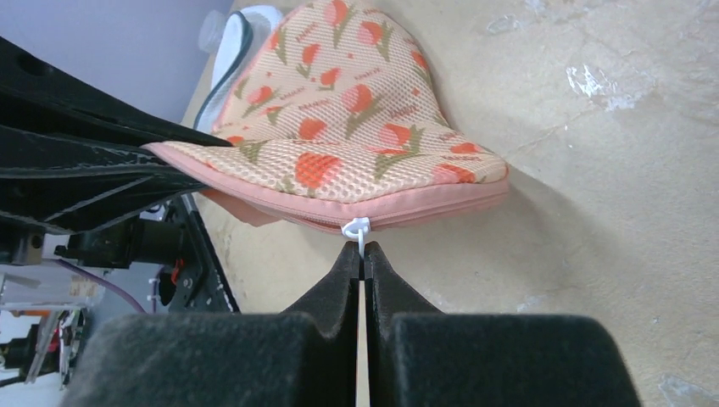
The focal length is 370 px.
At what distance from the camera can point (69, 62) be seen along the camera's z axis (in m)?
0.583

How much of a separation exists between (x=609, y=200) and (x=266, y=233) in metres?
0.329

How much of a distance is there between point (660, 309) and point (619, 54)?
137 mm

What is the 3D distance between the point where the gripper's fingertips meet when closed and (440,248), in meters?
0.120

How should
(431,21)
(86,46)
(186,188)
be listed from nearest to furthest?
(186,188) → (431,21) → (86,46)

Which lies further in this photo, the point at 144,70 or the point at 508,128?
the point at 144,70

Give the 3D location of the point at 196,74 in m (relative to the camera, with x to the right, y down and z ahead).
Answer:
(-0.323, -0.255, 0.690)

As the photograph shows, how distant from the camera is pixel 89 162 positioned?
0.445 ft

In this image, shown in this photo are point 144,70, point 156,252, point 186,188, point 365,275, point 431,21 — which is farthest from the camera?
point 144,70

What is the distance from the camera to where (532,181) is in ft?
0.726

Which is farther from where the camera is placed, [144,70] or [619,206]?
[144,70]

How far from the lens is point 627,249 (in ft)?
0.598

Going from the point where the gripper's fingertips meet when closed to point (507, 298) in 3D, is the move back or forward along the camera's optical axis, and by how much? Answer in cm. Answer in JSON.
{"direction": "forward", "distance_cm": 6.9}

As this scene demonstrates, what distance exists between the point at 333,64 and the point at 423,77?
7.9 cm

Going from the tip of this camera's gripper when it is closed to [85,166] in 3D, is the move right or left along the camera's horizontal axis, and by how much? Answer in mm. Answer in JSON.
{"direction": "left", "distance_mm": 103}

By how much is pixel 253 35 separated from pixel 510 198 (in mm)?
344

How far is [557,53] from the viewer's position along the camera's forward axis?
22.6 centimetres

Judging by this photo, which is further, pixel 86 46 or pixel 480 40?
pixel 86 46

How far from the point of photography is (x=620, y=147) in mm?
193

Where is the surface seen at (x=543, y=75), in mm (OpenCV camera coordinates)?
(112, -84, 229)

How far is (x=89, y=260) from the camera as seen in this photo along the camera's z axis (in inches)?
17.22

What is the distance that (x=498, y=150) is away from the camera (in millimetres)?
240

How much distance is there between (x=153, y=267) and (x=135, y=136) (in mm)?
558

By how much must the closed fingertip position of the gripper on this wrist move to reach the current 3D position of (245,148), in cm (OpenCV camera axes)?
(-5.2, -4.3, 1.4)

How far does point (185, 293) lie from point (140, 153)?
0.415 metres

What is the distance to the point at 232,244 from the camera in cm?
46.2

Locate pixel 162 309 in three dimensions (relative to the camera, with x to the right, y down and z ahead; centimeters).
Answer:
(-31.4, 15.5, 55.9)
